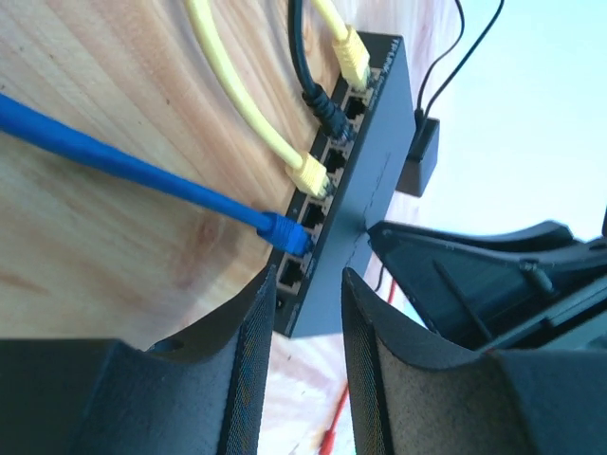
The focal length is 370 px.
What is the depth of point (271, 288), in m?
0.130
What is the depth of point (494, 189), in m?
0.698
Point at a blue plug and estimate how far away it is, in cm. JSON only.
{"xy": [285, 232], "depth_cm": 16.0}
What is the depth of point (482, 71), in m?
0.502
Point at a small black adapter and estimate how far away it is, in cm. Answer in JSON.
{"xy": [420, 161], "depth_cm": 31.3}
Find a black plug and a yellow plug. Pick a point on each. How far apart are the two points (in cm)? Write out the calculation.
Black plug: pixel (325, 106), depth ≈ 15.9 cm
Yellow plug: pixel (353, 59), depth ≈ 16.3 cm
Difference across the image ≈ 2.6 cm
Depth difference = 16.3 − 15.9 = 0.4 cm
Distance = √(difference across the image² + depth difference²) = √(2.6² + 0.4²) = 2.6 cm
